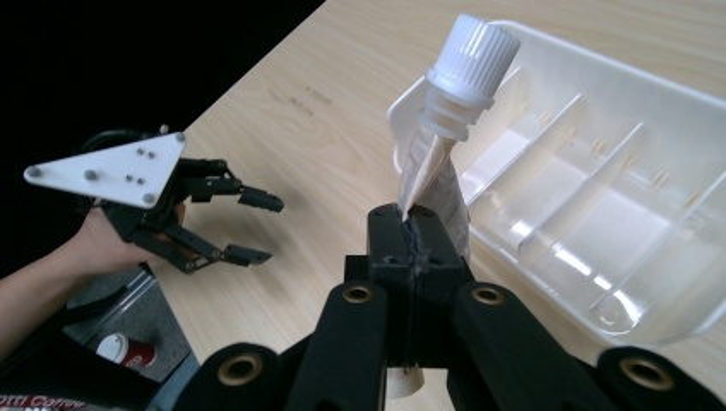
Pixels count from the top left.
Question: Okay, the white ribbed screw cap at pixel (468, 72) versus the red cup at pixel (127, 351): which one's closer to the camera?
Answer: The white ribbed screw cap.

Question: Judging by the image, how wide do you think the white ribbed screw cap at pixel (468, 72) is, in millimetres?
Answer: About 15 millimetres.

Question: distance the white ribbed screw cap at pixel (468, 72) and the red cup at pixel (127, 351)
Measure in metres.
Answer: About 1.250 metres.

